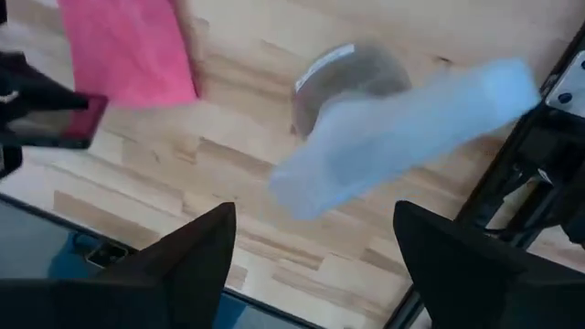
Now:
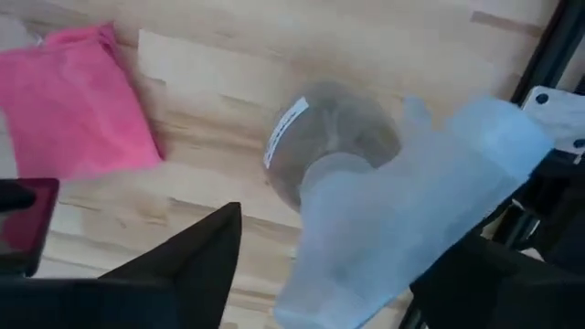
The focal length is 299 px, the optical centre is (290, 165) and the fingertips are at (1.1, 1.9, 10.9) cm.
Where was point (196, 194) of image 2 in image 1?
[224, 136]
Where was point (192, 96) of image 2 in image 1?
[232, 39]
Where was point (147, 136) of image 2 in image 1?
[187, 73]
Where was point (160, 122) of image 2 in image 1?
[200, 62]
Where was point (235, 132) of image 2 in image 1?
[268, 77]
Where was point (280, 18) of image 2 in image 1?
out of view
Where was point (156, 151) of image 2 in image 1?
[193, 88]
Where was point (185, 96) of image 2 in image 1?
[227, 39]
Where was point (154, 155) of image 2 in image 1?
[191, 92]
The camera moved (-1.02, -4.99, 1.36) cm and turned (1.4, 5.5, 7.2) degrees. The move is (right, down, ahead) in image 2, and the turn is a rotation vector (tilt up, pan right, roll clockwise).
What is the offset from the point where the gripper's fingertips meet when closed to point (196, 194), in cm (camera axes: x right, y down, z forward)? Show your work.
Same point in image 1: (224, 136)
Lens distortion: small
With the camera's turn undone = (224, 136) rotated by (-1.4, -5.5, -7.2) degrees = (191, 153)
Parallax in y = 153 − 194 = -41 px
Pixels from centre = 153 − 165 = -12 px
Depth = (focal length × move down − pixels from centre × move ahead) / parallax = (299 × (-4.99) − (-12) × 1.36) / (-41) = (-1492.01 − (-16.32)) / (-41) = -1475.69 / (-41) = 36.0 cm
Right of the camera = (x − centre x) × depth / focal length = (196 − 290) × 36.0 / 299 = -11.3 cm
Down from the camera = (y − centre y) × depth / focal length = (194 − 165) × 36.0 / 299 = 3.5 cm
From the fingertips = (right, down, depth) − fingertips = (-11.3, 3.5, 36.0) − (1.1, 1.9, 10.9) = (-12.4, 1.6, 25.1) cm
If I closed now, would that point be between the fingertips? no
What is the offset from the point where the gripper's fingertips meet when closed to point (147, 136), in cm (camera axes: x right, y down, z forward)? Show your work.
Same point in image 1: (187, 73)
Lens distortion: small
With the camera's turn undone = (187, 73) rotated by (-1.4, -5.5, -7.2) degrees = (144, 93)
Parallax in y = 93 − 136 = -43 px
Pixels from centre = 93 − 165 = -72 px
Depth = (focal length × move down − pixels from centre × move ahead) / parallax = (299 × (-4.99) − (-72) × 1.36) / (-43) = (-1492.01 − (-97.92)) / (-43) = -1394.09 / (-43) = 32.4 cm
Right of the camera = (x − centre x) × depth / focal length = (147 − 290) × 32.4 / 299 = -15.5 cm
Down from the camera = (y − centre y) × depth / focal length = (136 − 165) × 32.4 / 299 = -3.1 cm
From the fingertips = (right, down, depth) − fingertips = (-15.5, -3.1, 32.4) − (1.1, 1.9, 10.9) = (-16.6, -5.0, 21.5) cm
If I closed now, would that point be between the fingertips? no
